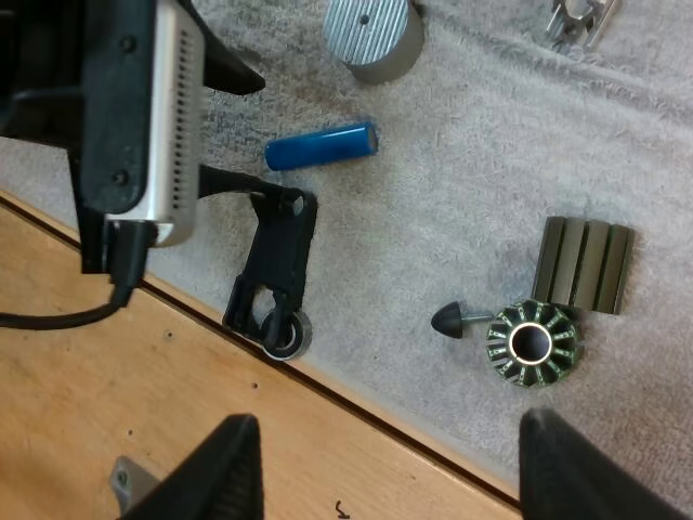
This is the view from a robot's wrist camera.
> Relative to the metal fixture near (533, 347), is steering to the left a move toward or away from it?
away from
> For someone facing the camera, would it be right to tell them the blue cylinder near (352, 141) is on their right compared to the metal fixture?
yes
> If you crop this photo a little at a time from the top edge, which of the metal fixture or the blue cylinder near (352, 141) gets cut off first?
the blue cylinder
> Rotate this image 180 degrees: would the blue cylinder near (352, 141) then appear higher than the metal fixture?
no
